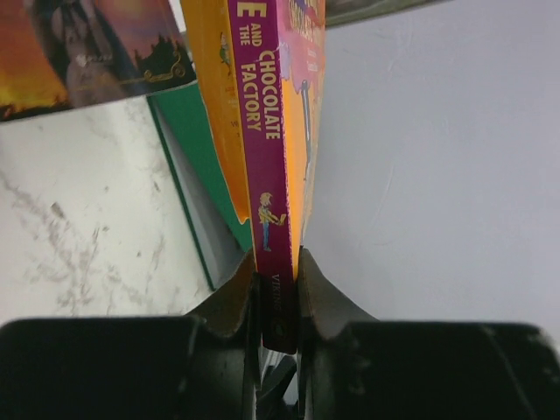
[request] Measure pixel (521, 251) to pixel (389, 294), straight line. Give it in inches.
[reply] 11.0 inches or so.
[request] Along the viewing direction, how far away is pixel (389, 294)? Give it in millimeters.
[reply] The camera is 786 millimeters from pixel (389, 294).
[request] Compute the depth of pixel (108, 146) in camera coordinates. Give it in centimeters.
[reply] Approximately 31.7 centimeters.
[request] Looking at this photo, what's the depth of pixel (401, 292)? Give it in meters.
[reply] Somewhere near 0.777 meters.
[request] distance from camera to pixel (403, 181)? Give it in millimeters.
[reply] Roughly 678 millimeters from the viewpoint.
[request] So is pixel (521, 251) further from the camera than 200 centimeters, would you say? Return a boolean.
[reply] false
